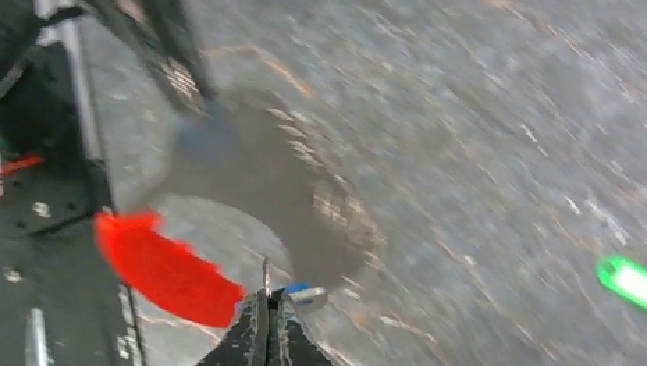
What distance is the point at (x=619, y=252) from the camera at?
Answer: Estimated at 36.9 centimetres.
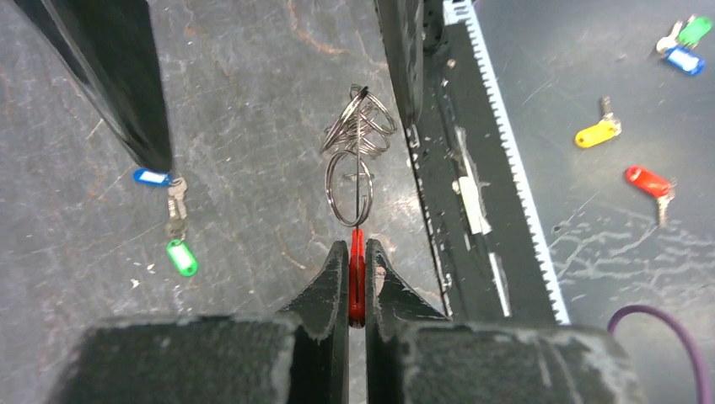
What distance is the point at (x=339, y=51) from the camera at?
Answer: Estimated at 49.5 centimetres.
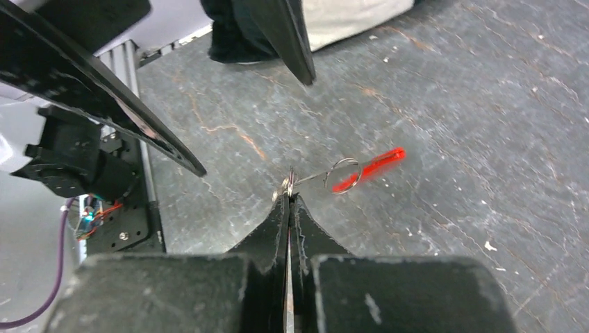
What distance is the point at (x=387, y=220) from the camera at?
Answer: Estimated at 33.6 centimetres.
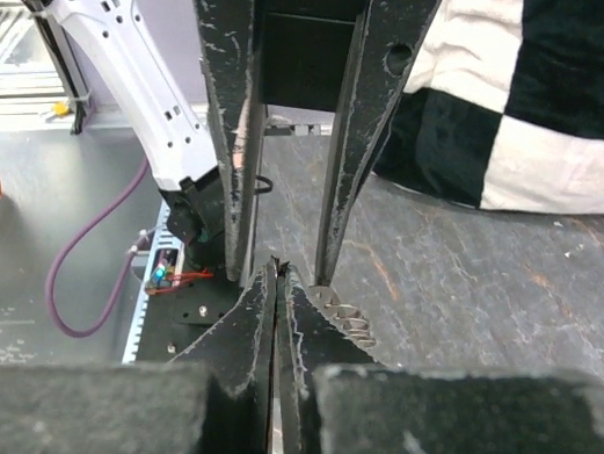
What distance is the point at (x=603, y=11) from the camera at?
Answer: Estimated at 46.9 centimetres.
